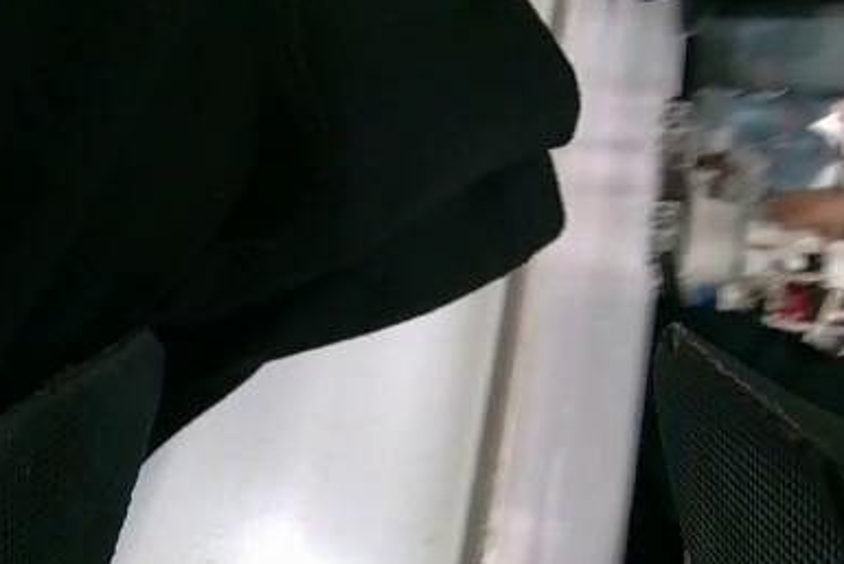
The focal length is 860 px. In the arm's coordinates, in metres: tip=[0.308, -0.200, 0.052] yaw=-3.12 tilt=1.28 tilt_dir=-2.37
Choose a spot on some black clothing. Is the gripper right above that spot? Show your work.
Black clothing: at (134, 27)
Going straight down, the gripper lands at: (246, 322)
Offset right in the image ≈ -0.032 m
Offset up in the image ≈ 0.052 m
Image right, in the arm's axes = (cos(yaw), sin(yaw)) = (cos(-3.12), sin(-3.12)) = (-1.000, -0.022)
Image up, in the arm's axes = (-sin(yaw), cos(yaw)) = (0.022, -1.000)
Move = offset right × image right + offset up × image up = -0.032 × (-1.000, -0.022) + 0.052 × (0.022, -1.000) = (0.033, -0.051) m
Goal = tip + move = (0.308, -0.200) + (0.033, -0.051) = (0.341, -0.251) m
Distance to move = √(0.033² + (-0.051)²) = 0.061 m
Lined up (within 0.02 m)? 0.061 ≥ 0.02, so no
